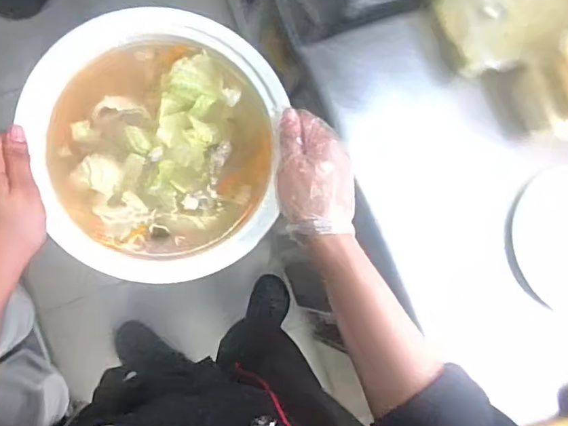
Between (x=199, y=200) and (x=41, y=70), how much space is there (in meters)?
0.168

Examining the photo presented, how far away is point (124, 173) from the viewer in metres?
0.439

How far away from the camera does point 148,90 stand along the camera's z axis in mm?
460

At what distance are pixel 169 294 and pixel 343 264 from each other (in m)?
0.970

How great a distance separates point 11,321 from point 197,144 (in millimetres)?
796

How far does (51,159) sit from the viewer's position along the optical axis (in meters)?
0.421

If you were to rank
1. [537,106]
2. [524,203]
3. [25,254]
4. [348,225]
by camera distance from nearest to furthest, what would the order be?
[25,254], [348,225], [537,106], [524,203]

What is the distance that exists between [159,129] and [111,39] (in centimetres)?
8.5

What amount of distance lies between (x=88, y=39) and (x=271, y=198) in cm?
20.6

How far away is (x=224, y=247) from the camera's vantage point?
0.434 m

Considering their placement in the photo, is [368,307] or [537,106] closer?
[368,307]

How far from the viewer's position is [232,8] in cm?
129.4

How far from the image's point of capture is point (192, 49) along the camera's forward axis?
0.457 metres

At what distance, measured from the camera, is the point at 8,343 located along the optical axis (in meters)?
1.002

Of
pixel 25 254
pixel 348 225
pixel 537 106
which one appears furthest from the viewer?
pixel 537 106

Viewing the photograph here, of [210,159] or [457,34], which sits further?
[457,34]

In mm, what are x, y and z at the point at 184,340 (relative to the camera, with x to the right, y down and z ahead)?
(-263, 336, 1308)

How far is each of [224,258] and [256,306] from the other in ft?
3.101

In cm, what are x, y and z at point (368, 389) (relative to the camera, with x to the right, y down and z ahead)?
(6.9, 14.4, 41.4)

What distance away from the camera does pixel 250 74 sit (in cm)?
45.5

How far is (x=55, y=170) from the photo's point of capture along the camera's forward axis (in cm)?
42.3

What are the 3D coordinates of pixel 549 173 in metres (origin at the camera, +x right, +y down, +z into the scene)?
(0.421, -0.062, 0.834)
